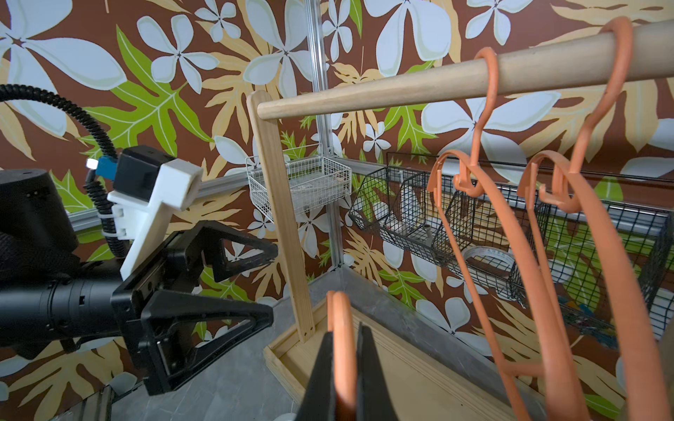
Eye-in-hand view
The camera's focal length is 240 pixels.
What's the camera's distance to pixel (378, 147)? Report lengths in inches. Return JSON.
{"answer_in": 25.6}
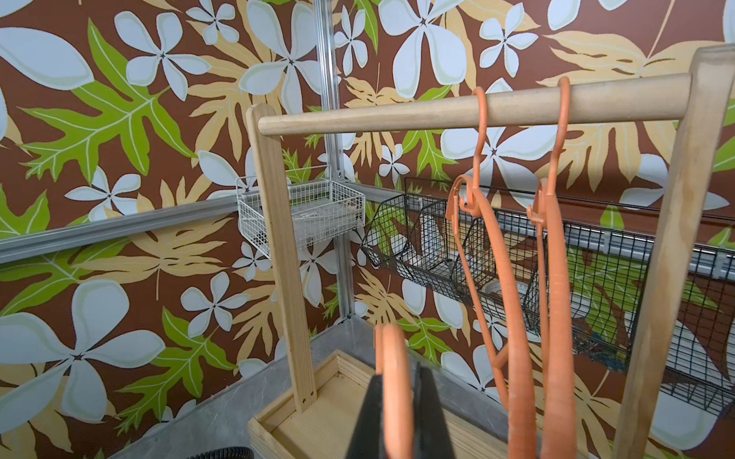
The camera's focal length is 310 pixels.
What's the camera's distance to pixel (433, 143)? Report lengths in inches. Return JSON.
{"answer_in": 25.0}
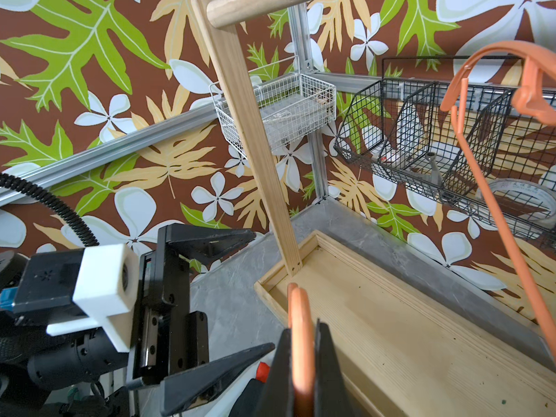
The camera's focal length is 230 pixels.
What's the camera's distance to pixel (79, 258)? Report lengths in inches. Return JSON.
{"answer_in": 5.6}
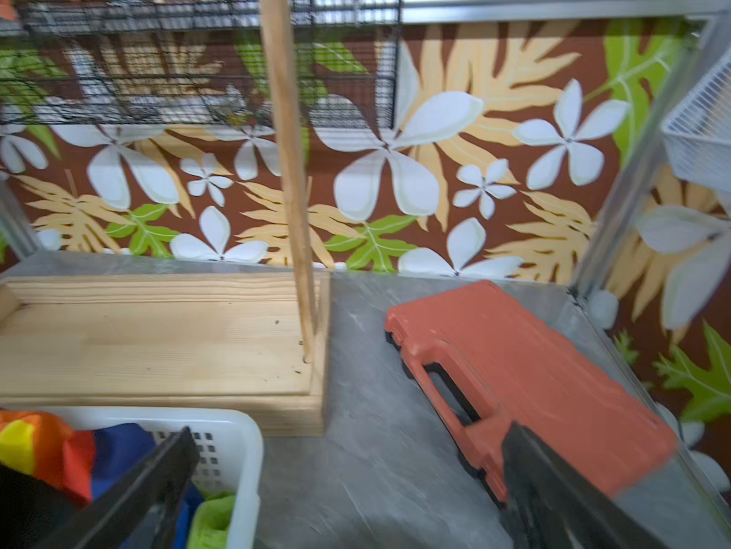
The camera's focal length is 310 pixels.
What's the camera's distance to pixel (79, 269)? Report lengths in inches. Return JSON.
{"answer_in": 23.3}
